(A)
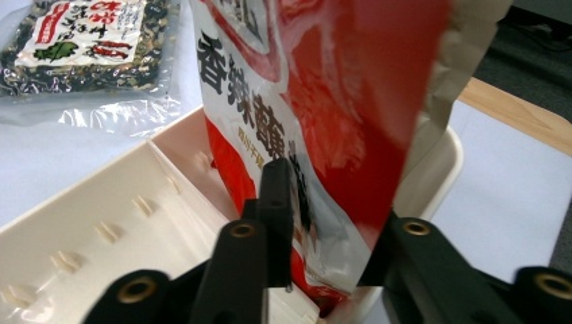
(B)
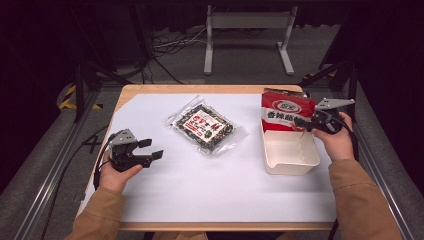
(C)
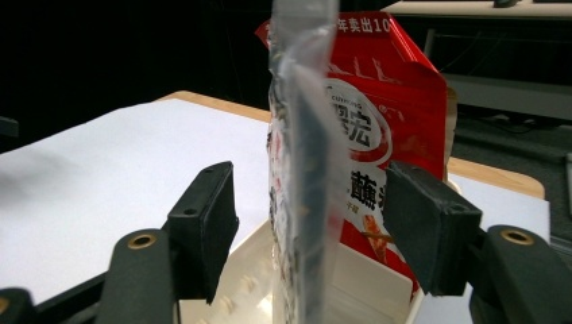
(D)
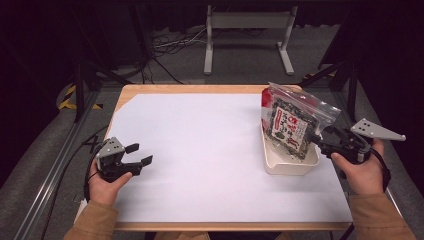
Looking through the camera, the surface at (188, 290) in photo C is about 0.071 meters away.
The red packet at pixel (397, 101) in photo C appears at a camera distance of 0.150 meters.
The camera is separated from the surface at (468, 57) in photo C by 1.690 meters.
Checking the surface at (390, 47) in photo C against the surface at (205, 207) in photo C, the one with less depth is the surface at (205, 207) in photo C.
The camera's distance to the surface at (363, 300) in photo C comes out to 0.244 meters.
